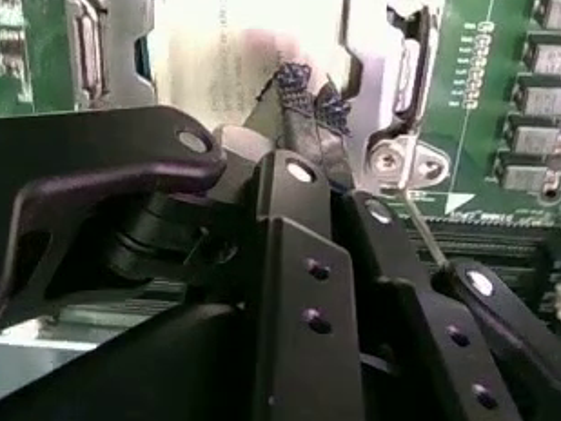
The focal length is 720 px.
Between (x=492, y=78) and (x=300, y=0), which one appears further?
(x=492, y=78)

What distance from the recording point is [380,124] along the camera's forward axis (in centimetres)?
17.0

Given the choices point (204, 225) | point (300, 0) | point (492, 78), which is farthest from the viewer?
point (492, 78)

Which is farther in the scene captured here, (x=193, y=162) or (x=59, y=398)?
(x=193, y=162)

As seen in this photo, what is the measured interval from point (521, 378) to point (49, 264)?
0.228ft

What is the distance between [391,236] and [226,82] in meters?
0.06

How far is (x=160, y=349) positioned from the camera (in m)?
0.08

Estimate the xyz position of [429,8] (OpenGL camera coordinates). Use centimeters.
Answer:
(3.2, 4.4, -15.6)

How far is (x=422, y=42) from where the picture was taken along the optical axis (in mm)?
161

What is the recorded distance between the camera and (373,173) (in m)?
0.18

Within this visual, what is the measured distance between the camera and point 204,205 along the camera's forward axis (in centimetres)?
11.0

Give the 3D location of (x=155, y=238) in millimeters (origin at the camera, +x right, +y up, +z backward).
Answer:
(-19, -4, -108)

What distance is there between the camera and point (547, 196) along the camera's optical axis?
18.9cm

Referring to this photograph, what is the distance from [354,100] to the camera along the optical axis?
0.17m

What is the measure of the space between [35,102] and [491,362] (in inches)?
5.07

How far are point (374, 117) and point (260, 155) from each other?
46 millimetres

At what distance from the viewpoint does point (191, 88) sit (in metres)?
0.17

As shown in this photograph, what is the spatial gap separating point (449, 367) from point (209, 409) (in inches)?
1.19

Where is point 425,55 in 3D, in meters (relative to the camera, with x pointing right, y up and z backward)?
(0.032, 0.035, -0.162)

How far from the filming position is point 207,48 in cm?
15.9

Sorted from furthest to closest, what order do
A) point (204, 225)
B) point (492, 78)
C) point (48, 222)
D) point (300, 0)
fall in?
point (492, 78), point (300, 0), point (204, 225), point (48, 222)

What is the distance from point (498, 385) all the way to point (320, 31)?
0.294 feet
